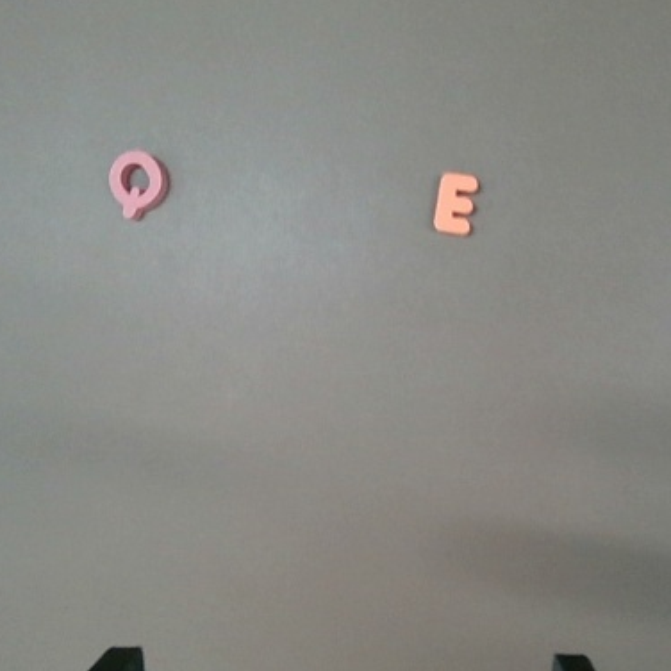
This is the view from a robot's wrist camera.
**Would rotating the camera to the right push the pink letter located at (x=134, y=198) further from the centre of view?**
yes

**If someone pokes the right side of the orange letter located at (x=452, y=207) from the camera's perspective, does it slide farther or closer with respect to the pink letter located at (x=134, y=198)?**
closer

